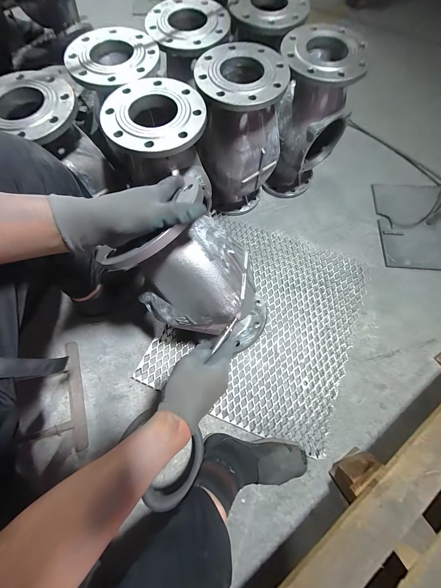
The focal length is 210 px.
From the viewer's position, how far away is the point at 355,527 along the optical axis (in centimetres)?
43.4

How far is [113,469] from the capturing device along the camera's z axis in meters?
0.247

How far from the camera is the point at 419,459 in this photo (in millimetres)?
470

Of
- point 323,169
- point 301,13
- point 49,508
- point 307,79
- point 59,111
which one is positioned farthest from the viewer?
point 323,169

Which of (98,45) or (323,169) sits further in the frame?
(323,169)

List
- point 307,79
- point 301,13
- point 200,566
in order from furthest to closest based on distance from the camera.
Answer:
1. point 301,13
2. point 307,79
3. point 200,566

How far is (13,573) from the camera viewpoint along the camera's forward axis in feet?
0.621

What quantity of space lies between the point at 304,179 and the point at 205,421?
2.988 ft

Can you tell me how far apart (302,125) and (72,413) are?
39.73 inches

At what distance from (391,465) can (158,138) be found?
84.9 centimetres

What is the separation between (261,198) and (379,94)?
1.136 m

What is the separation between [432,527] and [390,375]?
0.317m

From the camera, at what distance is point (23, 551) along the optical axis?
0.658 feet

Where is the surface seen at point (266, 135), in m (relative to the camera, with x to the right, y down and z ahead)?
(0.121, -0.416, 0.565)

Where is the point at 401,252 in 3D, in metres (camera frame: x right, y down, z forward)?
(0.633, -0.144, 0.750)

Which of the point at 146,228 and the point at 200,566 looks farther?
the point at 200,566

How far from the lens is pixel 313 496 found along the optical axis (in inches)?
22.06

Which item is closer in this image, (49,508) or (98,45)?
(49,508)

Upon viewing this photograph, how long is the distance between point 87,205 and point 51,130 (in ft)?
1.123

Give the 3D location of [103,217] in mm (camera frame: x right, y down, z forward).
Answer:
(-143, -93, 261)

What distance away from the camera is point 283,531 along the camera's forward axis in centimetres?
53.9

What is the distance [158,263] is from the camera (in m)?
0.363

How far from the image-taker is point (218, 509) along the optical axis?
1.377 ft
